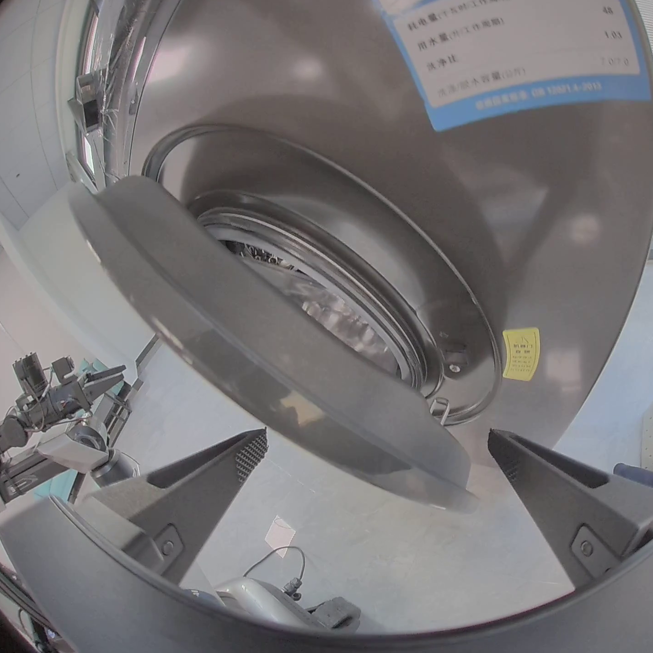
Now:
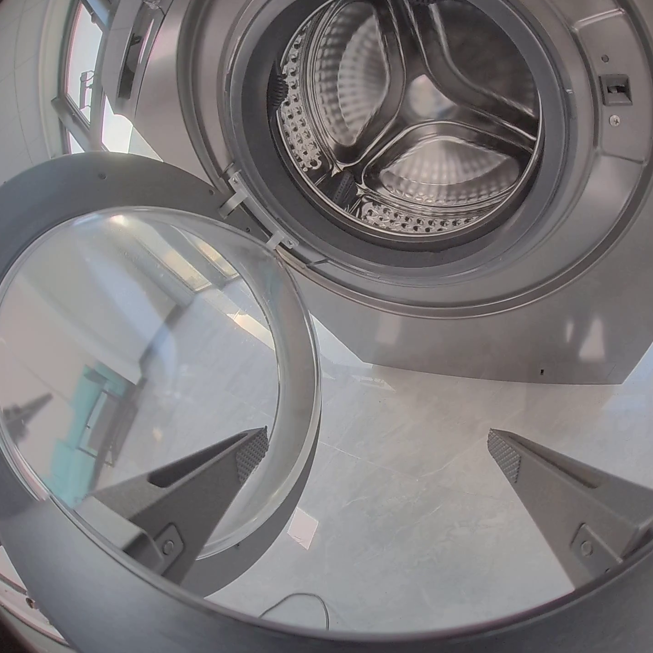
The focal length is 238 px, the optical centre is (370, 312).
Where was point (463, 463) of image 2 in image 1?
[389, 510]
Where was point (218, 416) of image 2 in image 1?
[206, 433]
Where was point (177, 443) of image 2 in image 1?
[168, 450]
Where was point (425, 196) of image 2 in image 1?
hidden
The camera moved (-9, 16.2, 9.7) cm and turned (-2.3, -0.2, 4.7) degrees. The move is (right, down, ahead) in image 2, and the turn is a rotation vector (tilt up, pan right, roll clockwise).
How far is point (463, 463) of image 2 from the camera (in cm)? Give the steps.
In image 1: (389, 510)
Lens distortion: too large to triangulate
Depth ≈ 38.2 cm
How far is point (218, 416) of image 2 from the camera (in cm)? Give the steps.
In image 1: (206, 433)
Lens distortion: too large to triangulate
Depth ≈ 87.2 cm
